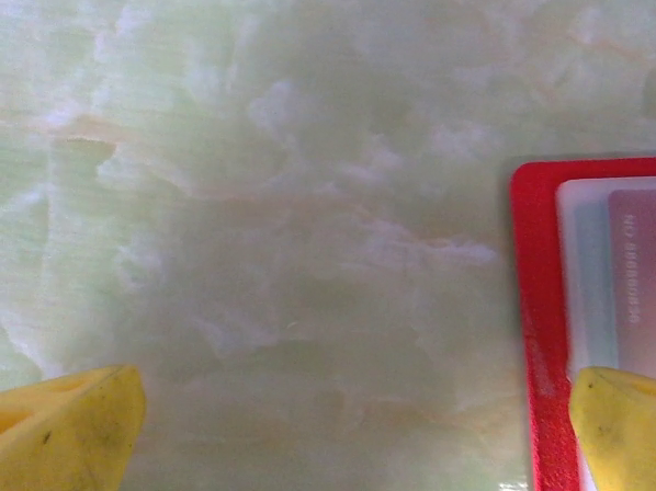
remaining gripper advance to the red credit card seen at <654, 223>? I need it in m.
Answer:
Approximately 0.033 m.
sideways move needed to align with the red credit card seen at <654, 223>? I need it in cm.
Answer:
7.9 cm to the right, more or less.
